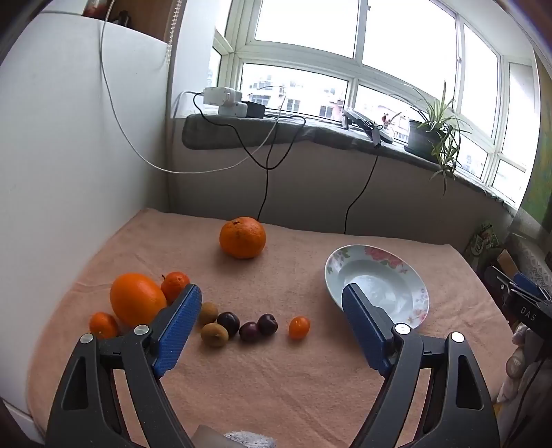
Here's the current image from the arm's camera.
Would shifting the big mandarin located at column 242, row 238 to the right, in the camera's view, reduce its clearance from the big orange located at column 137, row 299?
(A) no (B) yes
A
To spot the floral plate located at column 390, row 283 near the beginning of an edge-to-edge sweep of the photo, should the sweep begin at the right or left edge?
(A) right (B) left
A
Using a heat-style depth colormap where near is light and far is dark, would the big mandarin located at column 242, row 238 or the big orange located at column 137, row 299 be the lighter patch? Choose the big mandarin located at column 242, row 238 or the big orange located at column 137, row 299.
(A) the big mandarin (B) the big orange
B
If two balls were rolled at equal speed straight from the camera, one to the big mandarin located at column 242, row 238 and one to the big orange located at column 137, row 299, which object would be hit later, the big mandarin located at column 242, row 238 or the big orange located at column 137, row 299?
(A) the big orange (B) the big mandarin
B
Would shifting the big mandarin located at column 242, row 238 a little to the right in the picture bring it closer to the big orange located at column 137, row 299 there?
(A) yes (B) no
B
